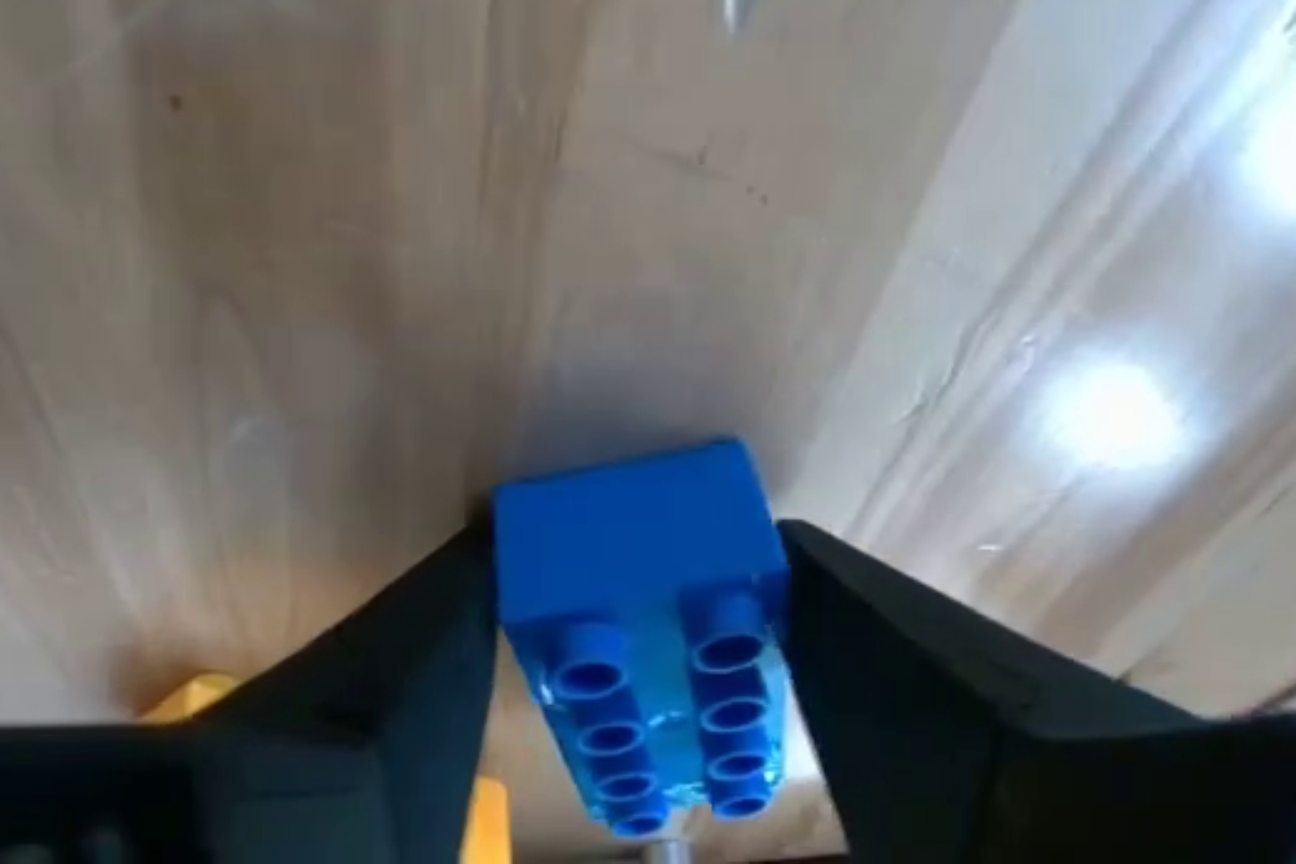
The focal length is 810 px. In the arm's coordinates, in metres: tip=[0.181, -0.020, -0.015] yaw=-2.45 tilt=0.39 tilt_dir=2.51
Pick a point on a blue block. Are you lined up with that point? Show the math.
Blue block: at (643, 588)
Going straight down, the gripper lands at: (643, 551)
Error right in the picture ≈ -0.004 m
Error up in the picture ≈ 0.016 m (as if seen from straight overhead; perspective puts the point's pixel below the landing spot)
Picture right, in the arm's axes = (cos(yaw), sin(yaw)) = (cos(-2.45), sin(-2.45)) = (-0.770, -0.638)
Picture up, in the arm's axes = (-sin(yaw), cos(yaw)) = (0.638, -0.770)
Move = error right × picture right + error up × picture up = -0.004 × (-0.770, -0.638) + 0.016 × (0.638, -0.770) = (0.013, -0.010) m
Goal = tip + move = (0.181, -0.020) + (0.013, -0.010) = (0.194, -0.030) m
Length of the move = √(0.013² + (-0.010)²) = 0.016 m
Lined up (within 0.02 m)? 0.016 < 0.02, so yes
